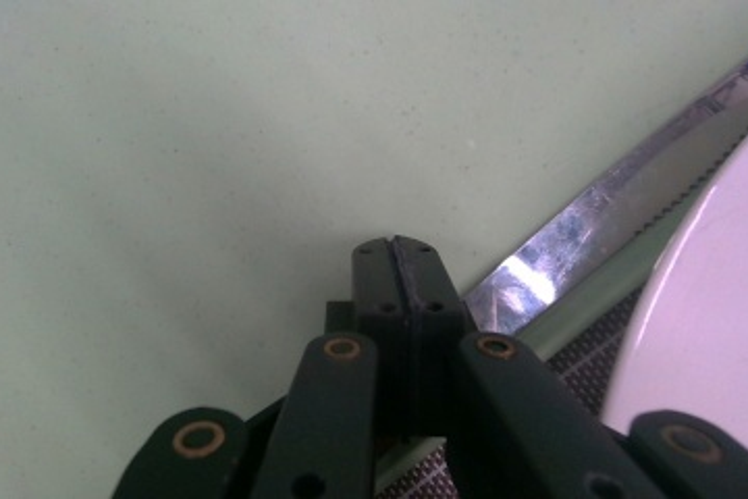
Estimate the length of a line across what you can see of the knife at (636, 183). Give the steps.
True span ≈ 1.7 cm
Edges: (618, 160), (664, 218)
Span in pixels = sqrt((664 - 618)^2 + (218 - 160)^2) = 74 px
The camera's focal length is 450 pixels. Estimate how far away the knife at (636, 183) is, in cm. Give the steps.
Depth = focal length * true span / span in pixels = 450 * 1.7 / 74 = 10.3 cm
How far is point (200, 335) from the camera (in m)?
0.12
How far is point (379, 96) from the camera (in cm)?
11.1
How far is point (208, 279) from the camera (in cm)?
11.7
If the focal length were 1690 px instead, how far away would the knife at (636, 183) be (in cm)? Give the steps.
Depth = focal length * true span / span in pixels = 1690 * 1.7 / 74 = 38.8 cm
